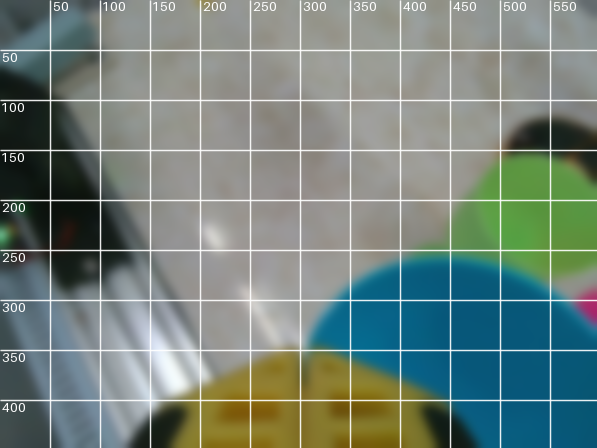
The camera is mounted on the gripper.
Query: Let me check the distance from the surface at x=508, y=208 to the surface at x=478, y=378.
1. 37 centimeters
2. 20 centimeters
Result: 2.
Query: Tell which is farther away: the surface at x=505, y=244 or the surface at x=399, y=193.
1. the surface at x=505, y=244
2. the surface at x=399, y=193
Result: 2.
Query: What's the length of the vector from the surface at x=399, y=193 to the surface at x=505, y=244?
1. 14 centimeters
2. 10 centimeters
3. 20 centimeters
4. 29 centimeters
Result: 1.
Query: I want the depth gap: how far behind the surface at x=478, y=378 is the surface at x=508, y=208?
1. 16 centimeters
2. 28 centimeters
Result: 1.
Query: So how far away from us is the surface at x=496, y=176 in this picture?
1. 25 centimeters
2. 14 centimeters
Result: 1.
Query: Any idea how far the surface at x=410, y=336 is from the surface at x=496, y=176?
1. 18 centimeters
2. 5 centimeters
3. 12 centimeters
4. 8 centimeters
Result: 1.
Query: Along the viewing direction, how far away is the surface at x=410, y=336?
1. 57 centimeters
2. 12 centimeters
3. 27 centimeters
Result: 2.
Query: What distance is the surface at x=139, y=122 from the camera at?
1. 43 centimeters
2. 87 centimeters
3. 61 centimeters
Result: 1.
